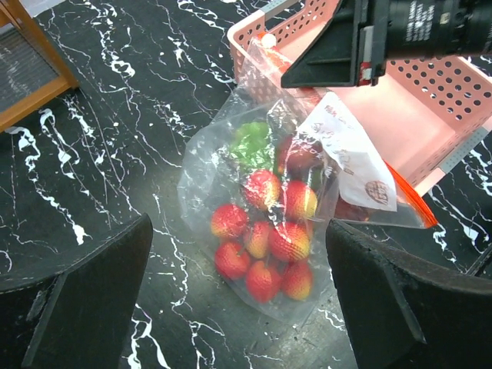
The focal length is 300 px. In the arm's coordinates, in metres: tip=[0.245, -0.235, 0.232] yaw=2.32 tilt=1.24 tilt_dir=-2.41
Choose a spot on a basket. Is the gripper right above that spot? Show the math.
Basket: pixel (424, 117)
Spot straight below the gripper: (231, 265)
Gap right in the picture: about 0.275 m
Gap up in the picture: about 0.214 m
Picture right, in the arm's axes = (cos(yaw), sin(yaw)) = (cos(2.32), sin(2.32)) = (-0.681, 0.732)
Picture up, in the arm's axes = (-sin(yaw), cos(yaw)) = (-0.732, -0.681)
Move = gap right * picture right + gap up * picture up = 0.275 * (-0.681, 0.732) + 0.214 * (-0.732, -0.681) = (-0.344, 0.056) m
New position = tip + move = (0.245, -0.235) + (-0.344, 0.056) = (-0.099, -0.179) m
Length of the move = sqrt((-0.344)^2 + 0.056^2) = 0.349 m
Lined up (within 0.02 m)? 0.349 >= 0.02, so no
